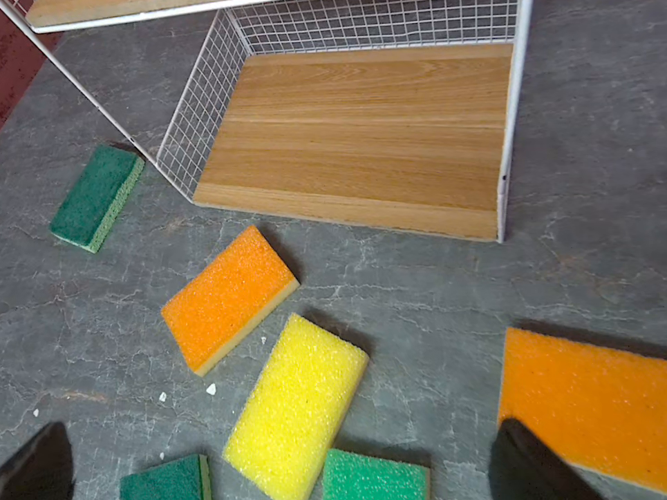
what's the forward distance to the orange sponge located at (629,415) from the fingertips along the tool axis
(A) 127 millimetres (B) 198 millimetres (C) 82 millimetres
(A) 127 millimetres
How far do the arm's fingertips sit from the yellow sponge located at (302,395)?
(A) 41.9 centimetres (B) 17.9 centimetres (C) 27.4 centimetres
(C) 27.4 centimetres
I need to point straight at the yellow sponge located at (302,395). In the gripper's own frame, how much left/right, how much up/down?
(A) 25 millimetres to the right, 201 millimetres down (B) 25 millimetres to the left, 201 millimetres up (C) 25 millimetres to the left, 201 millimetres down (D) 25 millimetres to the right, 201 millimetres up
(A) 25 millimetres to the right, 201 millimetres down
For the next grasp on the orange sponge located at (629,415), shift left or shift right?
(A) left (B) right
(B) right
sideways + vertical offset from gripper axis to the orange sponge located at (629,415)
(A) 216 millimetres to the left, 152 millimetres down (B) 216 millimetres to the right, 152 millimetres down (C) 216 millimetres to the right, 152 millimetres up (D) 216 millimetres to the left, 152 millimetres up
(B) 216 millimetres to the right, 152 millimetres down
